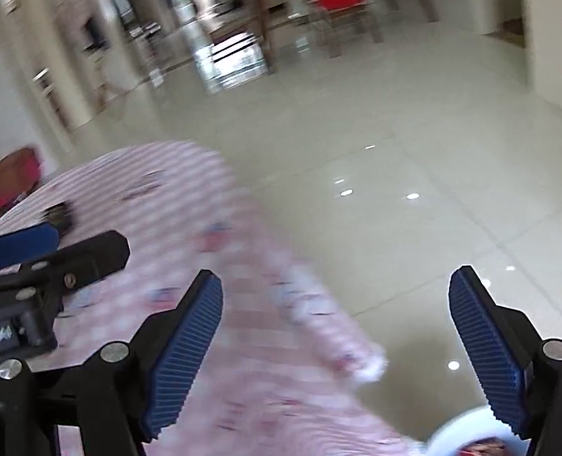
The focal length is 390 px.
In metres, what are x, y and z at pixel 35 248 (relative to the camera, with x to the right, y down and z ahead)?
(-0.151, 0.018, 0.207)

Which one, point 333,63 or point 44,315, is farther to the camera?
point 333,63

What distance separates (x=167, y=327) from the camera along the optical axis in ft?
0.276

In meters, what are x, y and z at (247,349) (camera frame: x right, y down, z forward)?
(-0.023, 0.078, 0.245)

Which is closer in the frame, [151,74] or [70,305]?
[70,305]

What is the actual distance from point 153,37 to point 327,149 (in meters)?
3.930

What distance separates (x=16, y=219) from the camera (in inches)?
19.94

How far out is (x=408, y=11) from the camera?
9.765 ft

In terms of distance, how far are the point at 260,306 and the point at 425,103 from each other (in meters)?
1.755

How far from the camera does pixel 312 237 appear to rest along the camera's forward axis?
133.9 centimetres

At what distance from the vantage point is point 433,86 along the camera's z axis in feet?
6.035

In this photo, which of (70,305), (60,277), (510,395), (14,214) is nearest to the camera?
(510,395)

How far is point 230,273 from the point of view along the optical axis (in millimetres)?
270

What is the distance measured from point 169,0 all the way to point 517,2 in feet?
13.434

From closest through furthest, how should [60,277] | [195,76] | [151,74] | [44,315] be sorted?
1. [44,315]
2. [60,277]
3. [195,76]
4. [151,74]

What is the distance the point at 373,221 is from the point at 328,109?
97.2 cm

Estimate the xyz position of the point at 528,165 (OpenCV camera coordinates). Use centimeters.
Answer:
(87.1, -19.9, 118.0)

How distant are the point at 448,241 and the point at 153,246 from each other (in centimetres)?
98.6

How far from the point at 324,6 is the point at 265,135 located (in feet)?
3.871

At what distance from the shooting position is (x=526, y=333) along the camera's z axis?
0.076 meters

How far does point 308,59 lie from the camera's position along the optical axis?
2799 millimetres

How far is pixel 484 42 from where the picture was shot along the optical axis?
6.800 feet

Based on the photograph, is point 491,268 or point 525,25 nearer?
point 491,268
